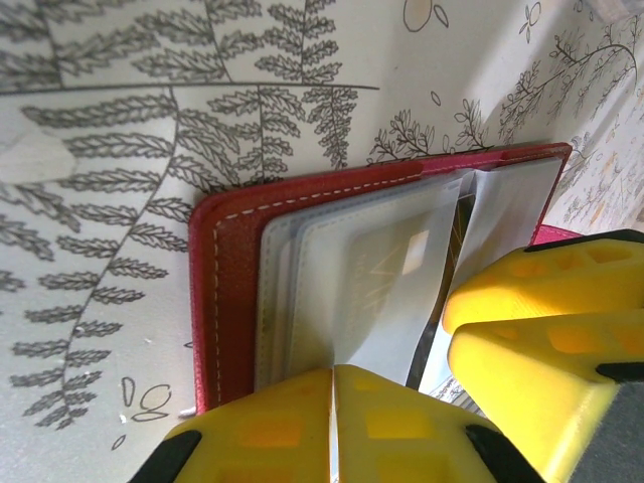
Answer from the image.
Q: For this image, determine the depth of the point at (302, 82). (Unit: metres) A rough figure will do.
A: It's 0.06 metres away.
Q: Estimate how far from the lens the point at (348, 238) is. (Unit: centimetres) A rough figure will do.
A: The point at (348, 238) sits about 8 centimetres away.
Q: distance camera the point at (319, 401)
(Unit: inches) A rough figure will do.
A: Close to 3 inches.
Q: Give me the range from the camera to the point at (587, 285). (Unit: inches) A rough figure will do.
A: Looks like 5 inches.
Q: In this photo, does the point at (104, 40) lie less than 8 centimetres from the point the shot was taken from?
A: Yes.
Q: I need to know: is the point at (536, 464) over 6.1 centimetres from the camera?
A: Yes.
